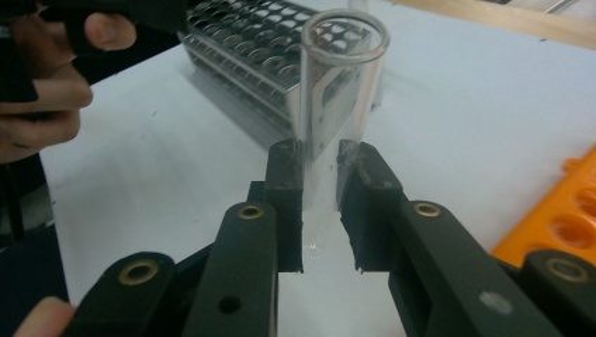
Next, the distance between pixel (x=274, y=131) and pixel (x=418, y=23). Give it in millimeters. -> Approx. 251 millimeters.
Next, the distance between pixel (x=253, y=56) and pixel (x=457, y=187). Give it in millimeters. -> Approx. 193 millimeters.
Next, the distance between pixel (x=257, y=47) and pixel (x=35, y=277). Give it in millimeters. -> Approx. 293 millimeters.
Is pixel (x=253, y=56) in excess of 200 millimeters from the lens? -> Yes.
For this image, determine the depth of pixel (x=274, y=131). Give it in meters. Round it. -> Approx. 0.31 meters.
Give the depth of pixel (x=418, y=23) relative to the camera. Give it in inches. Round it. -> Approx. 16 inches.
